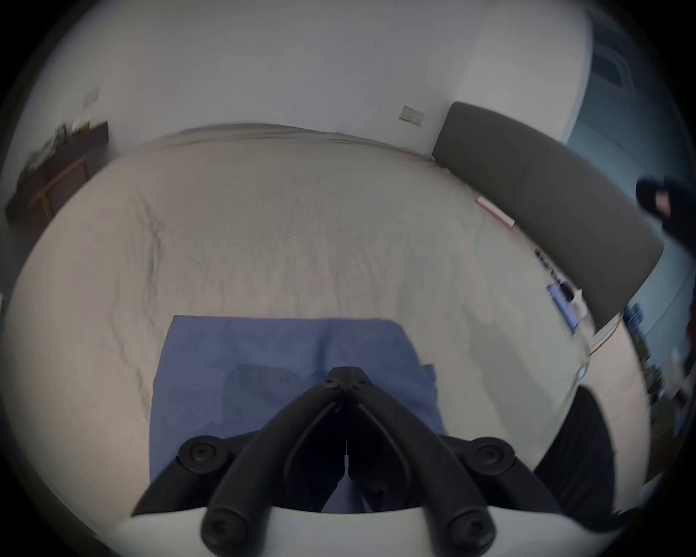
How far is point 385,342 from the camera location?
0.207m

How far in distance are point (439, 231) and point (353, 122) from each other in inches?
41.43

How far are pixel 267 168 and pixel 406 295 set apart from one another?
0.475 m

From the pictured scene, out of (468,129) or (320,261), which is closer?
(320,261)

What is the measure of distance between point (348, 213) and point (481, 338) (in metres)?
0.324

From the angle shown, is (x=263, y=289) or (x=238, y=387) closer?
(x=238, y=387)

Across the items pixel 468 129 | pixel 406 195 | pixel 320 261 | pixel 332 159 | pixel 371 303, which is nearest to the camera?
pixel 371 303

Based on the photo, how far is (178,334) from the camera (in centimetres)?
15.3

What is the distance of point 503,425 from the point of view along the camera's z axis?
0.541ft

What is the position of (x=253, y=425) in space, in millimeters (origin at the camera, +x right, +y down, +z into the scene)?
(-73, 114, 123)

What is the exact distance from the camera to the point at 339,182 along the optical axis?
1.628 feet

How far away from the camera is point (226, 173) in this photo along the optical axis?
416 millimetres

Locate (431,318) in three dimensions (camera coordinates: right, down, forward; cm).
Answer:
(11.2, 5.2, 26.0)

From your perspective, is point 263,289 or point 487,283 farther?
point 487,283

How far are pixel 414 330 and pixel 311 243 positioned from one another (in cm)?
19.2

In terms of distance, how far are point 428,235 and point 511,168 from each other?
2.837ft

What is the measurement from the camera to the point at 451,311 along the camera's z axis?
0.277 m

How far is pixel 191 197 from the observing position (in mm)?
321

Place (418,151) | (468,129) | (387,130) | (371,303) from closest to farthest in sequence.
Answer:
(371,303) → (468,129) → (387,130) → (418,151)

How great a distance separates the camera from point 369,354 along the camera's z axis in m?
0.193

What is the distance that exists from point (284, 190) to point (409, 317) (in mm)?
357

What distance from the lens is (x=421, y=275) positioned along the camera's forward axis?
0.316m

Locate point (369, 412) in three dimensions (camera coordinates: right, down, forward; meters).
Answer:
(0.008, 0.052, 0.069)
